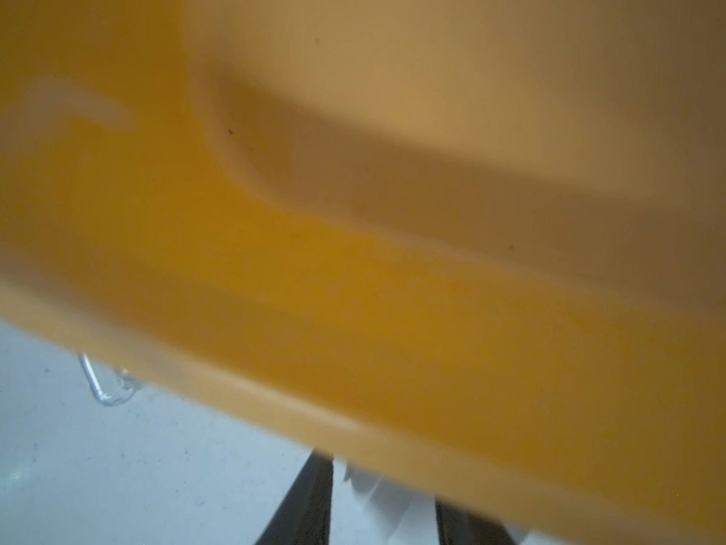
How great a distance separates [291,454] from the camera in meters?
0.112

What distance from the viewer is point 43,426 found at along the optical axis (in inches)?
5.47

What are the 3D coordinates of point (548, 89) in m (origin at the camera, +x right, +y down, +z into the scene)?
(0.046, -0.042, 0.077)

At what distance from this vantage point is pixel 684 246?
0.076 m

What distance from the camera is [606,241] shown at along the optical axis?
0.261 ft

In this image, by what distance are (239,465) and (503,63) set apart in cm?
15.2

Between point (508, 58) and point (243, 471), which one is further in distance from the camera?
point (243, 471)

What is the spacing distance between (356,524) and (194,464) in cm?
6.9

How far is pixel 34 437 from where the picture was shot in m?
0.141

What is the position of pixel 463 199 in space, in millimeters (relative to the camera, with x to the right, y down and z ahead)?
(28, -19, 85)

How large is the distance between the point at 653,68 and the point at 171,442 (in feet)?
0.628

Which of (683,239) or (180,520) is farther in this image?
(180,520)

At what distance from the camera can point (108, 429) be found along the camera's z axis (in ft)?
0.428

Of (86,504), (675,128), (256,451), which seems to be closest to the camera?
(675,128)

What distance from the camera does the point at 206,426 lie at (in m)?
0.119

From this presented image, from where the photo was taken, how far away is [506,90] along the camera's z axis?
79mm

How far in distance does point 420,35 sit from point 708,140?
7.2 centimetres
